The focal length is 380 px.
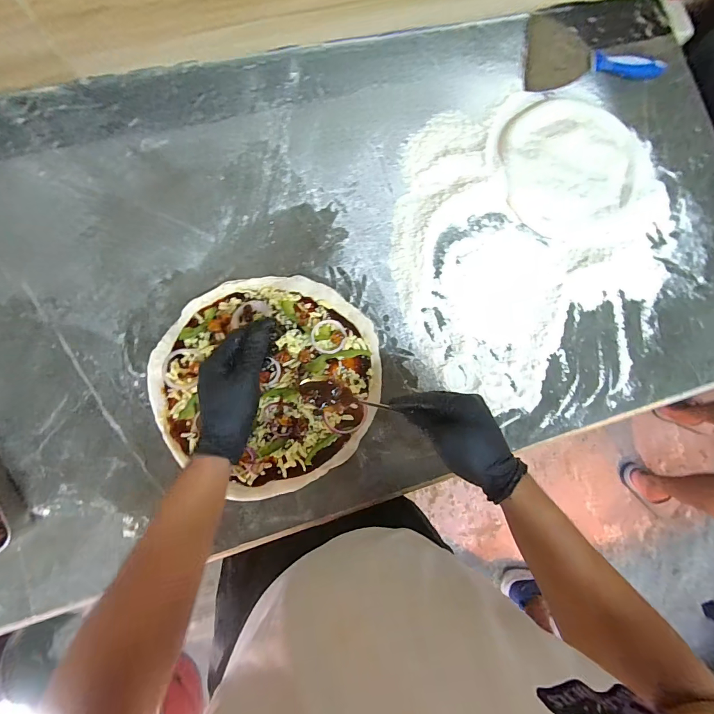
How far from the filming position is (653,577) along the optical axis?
4.896 feet

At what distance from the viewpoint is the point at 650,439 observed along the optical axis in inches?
60.42

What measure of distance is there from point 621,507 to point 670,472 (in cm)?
25.8

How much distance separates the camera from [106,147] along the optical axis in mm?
544

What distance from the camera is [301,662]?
0.301 m

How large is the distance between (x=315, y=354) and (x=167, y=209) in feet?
0.986

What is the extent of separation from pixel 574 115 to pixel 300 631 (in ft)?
2.688

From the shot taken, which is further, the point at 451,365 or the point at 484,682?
the point at 451,365

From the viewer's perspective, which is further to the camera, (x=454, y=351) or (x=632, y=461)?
(x=632, y=461)

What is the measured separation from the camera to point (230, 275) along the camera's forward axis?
539 millimetres

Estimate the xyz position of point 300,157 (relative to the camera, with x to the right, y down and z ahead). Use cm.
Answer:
(-8.6, -30.5, 57.7)

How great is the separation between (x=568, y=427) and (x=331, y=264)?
0.432m

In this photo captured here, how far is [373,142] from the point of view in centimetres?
59.0

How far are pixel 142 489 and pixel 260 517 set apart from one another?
0.160 metres

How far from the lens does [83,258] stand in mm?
519

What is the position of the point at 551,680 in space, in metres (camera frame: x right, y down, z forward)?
(0.126, 0.209, 0.244)

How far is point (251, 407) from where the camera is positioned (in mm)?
402

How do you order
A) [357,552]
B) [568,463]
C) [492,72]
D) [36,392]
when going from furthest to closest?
[568,463] > [492,72] > [36,392] > [357,552]

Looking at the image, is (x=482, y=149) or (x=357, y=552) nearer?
(x=357, y=552)

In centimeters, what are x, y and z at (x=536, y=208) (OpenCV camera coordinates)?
(28.3, -23.4, 59.5)

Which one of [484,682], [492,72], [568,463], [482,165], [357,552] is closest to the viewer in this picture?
[484,682]

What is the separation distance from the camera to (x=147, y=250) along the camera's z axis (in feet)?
1.745

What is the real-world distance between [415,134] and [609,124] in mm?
331
